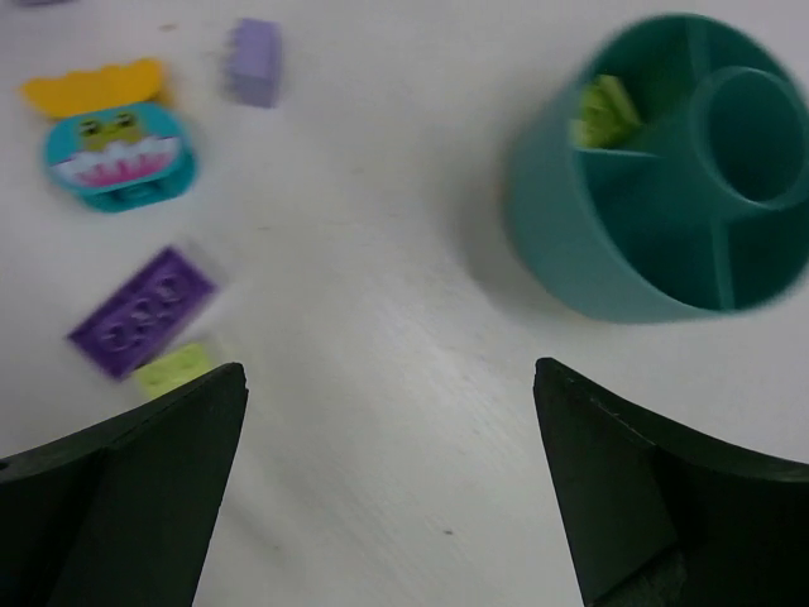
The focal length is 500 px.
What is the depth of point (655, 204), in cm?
23.5
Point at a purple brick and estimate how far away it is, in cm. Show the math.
Position in the image: (133, 325)
Opposite edges: (95, 360), (194, 267)
Size in the image = √((194 - 95)² + (360 - 267)²) = 136 px
Physical size ≈ 6.1 cm
Distance = focal length · physical size / size in the image = 500 · 6.1 / 136 = 22.4 cm
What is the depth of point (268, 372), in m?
0.265
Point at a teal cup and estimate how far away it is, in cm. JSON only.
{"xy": [680, 221], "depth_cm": 23.2}
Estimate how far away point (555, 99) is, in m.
0.258
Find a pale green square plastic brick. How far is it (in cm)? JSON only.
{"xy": [170, 372], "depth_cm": 23.7}
